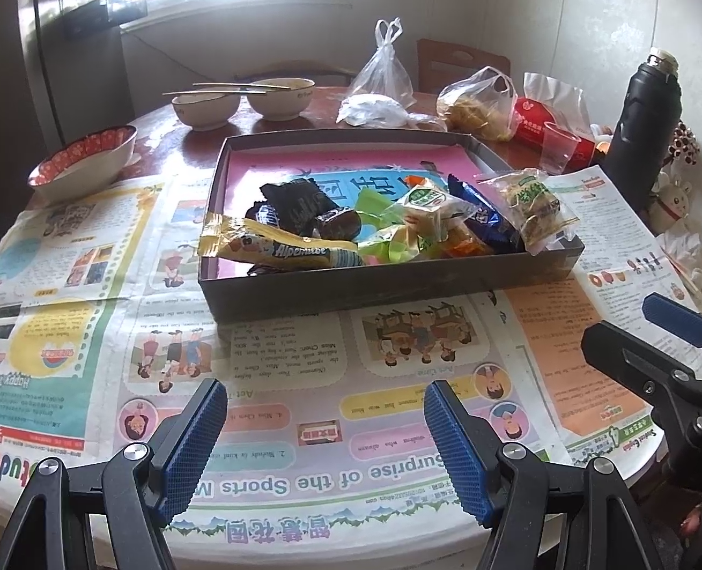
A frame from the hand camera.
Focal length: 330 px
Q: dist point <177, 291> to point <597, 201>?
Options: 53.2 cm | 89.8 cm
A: 53.2 cm
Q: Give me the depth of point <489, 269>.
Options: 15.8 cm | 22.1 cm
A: 22.1 cm
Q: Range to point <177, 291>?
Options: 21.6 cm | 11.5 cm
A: 21.6 cm
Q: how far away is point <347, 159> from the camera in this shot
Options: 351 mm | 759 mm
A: 351 mm
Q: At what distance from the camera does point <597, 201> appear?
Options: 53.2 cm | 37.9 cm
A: 37.9 cm
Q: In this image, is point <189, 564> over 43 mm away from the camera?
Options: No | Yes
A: Yes
